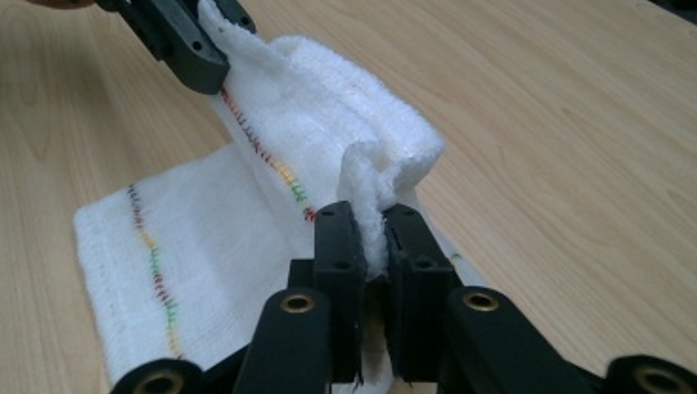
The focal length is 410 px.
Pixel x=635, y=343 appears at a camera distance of 17.8 centimetres.
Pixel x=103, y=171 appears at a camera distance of 21.2 centimetres.
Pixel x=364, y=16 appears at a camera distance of 32.5 centimetres.
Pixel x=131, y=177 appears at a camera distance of 21.2 centimetres.
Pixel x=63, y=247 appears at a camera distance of 18.4 centimetres.
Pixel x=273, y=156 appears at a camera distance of 12.4 centimetres.
